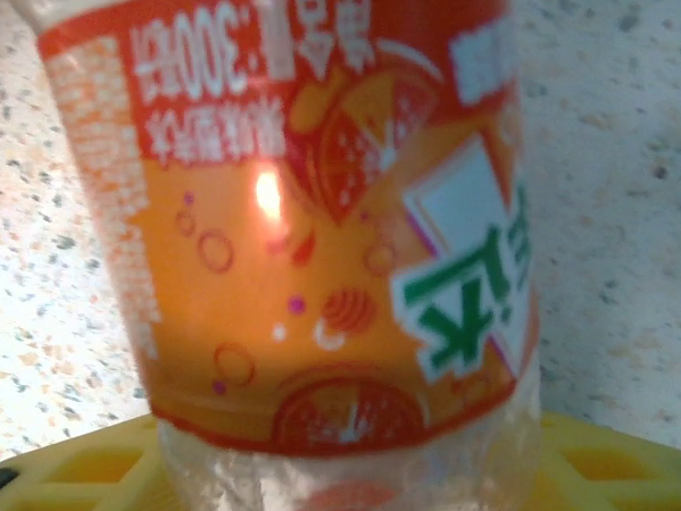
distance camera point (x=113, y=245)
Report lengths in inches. It's roughly 2.3 in from the lens.
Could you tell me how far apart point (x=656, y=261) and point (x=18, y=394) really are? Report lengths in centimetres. Just about 14.8 cm.
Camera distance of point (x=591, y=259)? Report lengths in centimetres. Close to 8.4 cm.
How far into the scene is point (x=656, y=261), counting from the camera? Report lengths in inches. The depth is 3.2 in.
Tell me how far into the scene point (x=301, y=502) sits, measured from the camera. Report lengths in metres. 0.055 m from the camera.
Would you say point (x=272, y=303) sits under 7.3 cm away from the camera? Yes.
